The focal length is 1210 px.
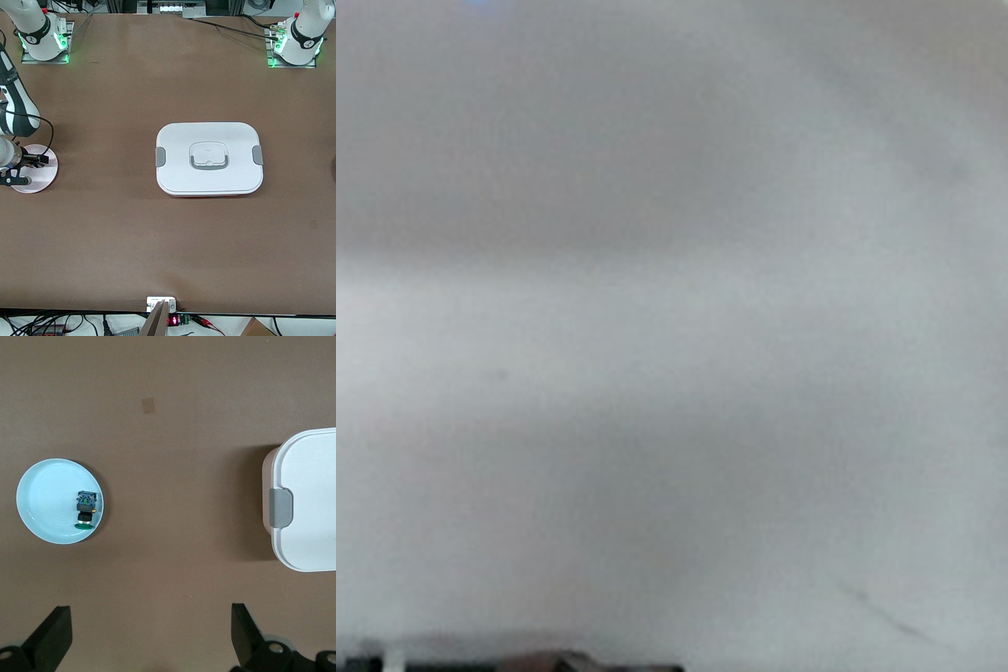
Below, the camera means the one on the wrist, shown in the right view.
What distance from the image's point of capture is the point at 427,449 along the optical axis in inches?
5.57

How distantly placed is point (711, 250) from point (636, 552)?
1.54 inches

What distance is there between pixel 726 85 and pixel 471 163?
29 millimetres

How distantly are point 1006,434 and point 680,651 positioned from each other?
0.049 meters

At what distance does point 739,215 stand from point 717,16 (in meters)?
0.022

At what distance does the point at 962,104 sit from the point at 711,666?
0.250ft

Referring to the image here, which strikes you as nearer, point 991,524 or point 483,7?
point 483,7

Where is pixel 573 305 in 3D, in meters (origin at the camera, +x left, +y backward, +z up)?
(0.011, -0.138, 0.003)

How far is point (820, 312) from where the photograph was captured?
0.464 ft

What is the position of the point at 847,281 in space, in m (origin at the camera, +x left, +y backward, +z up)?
(-0.020, -0.140, 0.006)

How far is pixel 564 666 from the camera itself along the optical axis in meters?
0.149

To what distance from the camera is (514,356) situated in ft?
0.456

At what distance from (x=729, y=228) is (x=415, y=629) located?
0.209 feet

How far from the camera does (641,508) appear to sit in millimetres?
147

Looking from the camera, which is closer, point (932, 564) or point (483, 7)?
point (483, 7)

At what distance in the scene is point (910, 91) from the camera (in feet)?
0.428

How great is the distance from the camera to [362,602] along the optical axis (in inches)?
5.78

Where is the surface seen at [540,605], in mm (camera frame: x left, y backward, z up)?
(17, -150, -34)

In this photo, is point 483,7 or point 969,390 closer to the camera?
point 483,7

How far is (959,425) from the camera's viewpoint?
148 mm

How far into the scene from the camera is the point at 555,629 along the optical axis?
151 mm
